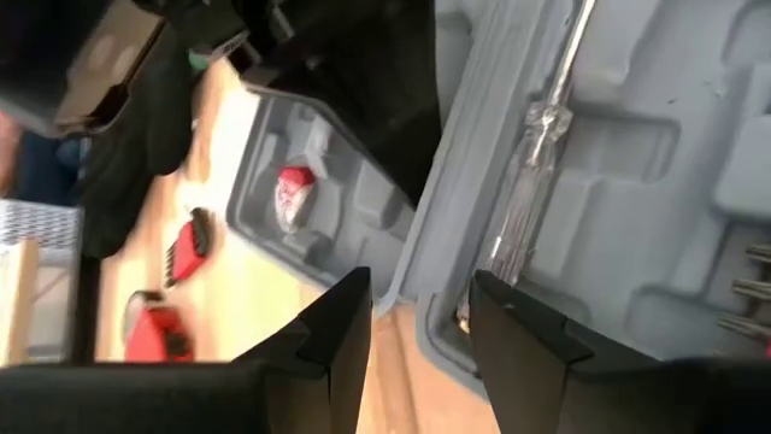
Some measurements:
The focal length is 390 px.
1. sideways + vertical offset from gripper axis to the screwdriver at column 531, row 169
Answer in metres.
0.04 metres right, 0.03 metres up
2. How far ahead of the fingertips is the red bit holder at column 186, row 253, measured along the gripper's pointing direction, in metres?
0.18 metres
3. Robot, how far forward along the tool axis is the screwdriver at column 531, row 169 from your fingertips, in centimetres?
3 centimetres
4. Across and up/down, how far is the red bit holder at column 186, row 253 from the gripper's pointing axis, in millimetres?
170 millimetres left, 73 millimetres down
